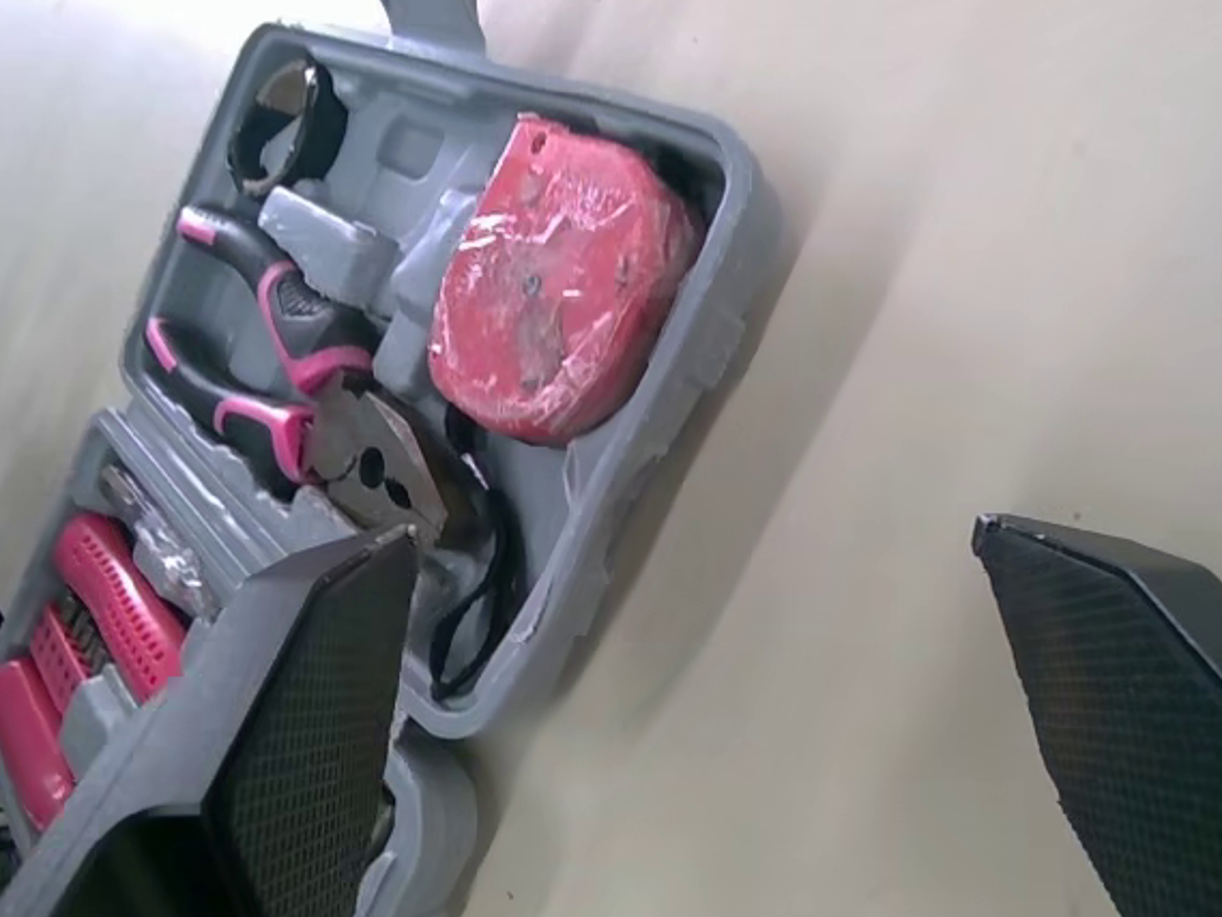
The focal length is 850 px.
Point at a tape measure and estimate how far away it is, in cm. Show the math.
Position in the image: (553, 278)
Endpoints: (491, 431), (625, 147)
Span in pixels = √((625 - 491)² + (431 - 147)²) = 314 px
Real span ≈ 5.5 cm
Distance = focal length · real span / span in pixels = 850 · 5.5 / 314 = 14.9 cm
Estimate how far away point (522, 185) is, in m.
0.16
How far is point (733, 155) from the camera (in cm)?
13.6
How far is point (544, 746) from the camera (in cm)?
16.1
